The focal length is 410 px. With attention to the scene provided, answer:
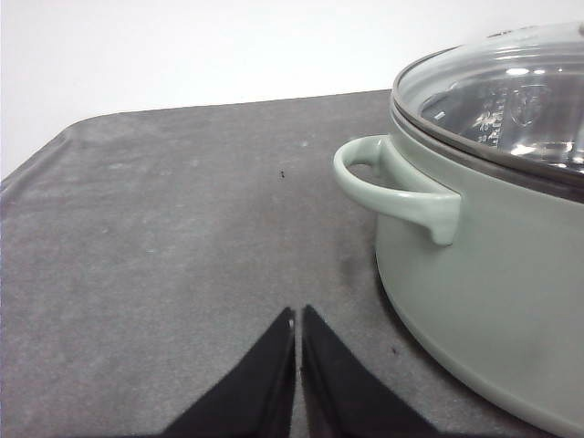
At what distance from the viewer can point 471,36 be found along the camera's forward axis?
2.234 ft

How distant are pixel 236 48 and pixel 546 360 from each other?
0.635 meters

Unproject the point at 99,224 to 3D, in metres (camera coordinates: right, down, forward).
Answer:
(-0.203, 0.007, 0.412)

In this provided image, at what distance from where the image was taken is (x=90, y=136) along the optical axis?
648mm

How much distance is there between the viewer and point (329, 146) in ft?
1.764

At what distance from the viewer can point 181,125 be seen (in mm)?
656

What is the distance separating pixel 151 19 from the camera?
643mm

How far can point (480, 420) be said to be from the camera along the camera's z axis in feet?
0.713

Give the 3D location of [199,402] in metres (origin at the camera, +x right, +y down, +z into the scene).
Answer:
(-0.019, 0.034, 0.077)

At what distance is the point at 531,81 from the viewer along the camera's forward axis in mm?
301

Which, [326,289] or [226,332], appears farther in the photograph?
[326,289]

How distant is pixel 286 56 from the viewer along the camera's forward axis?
68.1cm

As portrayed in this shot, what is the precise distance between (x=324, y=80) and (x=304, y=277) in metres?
0.475

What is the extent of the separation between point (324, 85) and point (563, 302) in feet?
2.019

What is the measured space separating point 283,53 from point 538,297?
24.05 inches

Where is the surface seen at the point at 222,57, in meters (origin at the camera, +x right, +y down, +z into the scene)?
(-0.133, -0.261, 0.677)

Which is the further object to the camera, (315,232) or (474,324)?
(315,232)

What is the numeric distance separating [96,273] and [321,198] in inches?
8.54

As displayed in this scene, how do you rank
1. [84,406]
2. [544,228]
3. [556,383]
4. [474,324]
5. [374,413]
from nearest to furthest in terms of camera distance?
[374,413]
[544,228]
[556,383]
[474,324]
[84,406]

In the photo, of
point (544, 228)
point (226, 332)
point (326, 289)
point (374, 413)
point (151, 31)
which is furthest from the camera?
point (151, 31)

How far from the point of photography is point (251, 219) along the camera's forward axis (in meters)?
0.400

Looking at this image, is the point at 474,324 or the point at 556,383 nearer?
the point at 556,383

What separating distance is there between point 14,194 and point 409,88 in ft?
1.525
